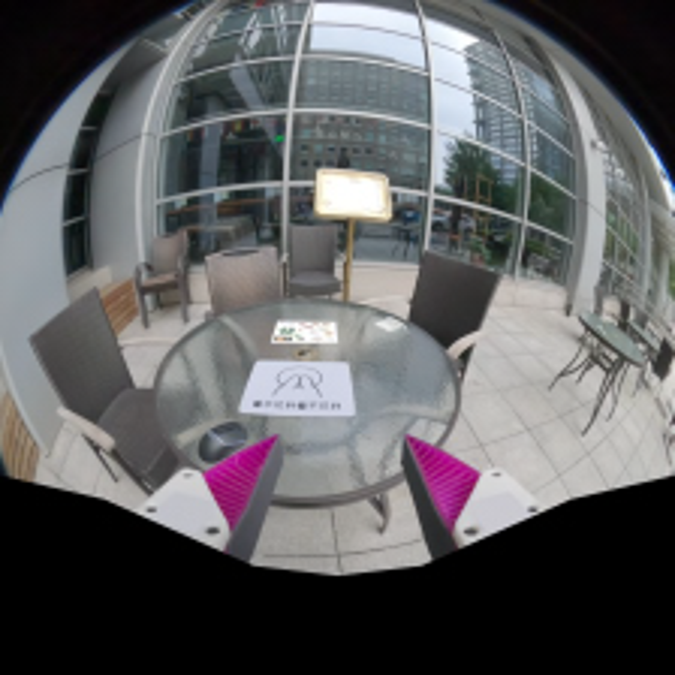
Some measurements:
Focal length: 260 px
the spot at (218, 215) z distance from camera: 2.87 m
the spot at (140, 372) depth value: 1.77 m
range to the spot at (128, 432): 0.78 m
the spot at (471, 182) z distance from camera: 2.81 m
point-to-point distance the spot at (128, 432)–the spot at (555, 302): 6.12 m
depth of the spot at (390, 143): 2.54 m
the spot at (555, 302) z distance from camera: 3.81 m
